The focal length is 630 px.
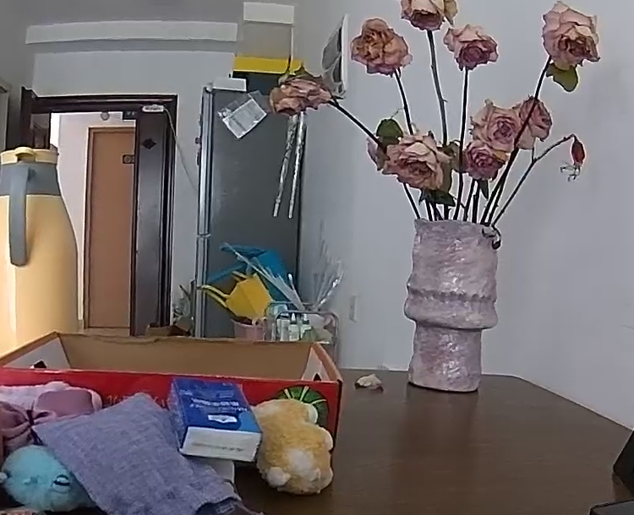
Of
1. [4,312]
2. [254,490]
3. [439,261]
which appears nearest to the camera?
[254,490]

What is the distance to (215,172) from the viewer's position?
11.145 ft

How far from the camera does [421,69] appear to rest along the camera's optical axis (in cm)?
166.2

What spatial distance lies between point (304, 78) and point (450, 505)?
20.60 inches

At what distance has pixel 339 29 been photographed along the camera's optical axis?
2.543 m

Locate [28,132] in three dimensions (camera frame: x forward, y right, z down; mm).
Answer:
(4390, -2131, -1042)

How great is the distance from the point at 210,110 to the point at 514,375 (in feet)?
8.751

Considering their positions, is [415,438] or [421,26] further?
[421,26]

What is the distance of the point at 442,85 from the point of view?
1.508m

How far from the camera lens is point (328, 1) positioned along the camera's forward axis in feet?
9.430

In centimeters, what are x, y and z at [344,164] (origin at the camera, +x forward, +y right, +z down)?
(256.4, 11.7, -38.4)

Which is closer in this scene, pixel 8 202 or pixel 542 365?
pixel 8 202

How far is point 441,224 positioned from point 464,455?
36.9 centimetres

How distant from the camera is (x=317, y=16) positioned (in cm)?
316.0

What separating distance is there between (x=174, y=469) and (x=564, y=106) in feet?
2.842

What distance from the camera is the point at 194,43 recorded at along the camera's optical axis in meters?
4.762

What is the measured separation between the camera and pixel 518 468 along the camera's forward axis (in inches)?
21.51

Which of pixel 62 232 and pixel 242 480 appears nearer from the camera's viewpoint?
pixel 242 480

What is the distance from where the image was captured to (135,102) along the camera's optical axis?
15.931 feet

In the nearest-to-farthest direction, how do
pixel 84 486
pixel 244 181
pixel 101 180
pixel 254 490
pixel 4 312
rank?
pixel 84 486 → pixel 254 490 → pixel 4 312 → pixel 244 181 → pixel 101 180

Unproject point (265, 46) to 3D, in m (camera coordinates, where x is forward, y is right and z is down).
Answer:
(4.034, -0.300, -1.425)

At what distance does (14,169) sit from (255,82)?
2912 mm

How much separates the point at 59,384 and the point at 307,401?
0.219 metres
